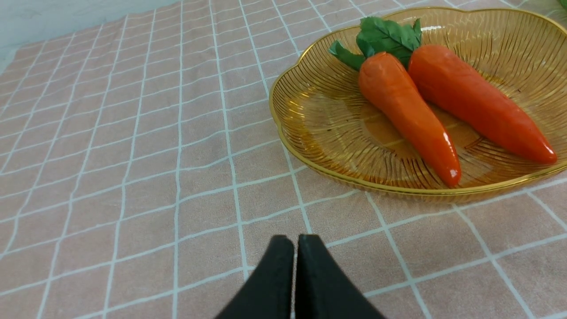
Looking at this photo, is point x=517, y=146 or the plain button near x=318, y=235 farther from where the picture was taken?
Plain button not visible.

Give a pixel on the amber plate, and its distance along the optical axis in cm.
x=319, y=128, 34.9 cm

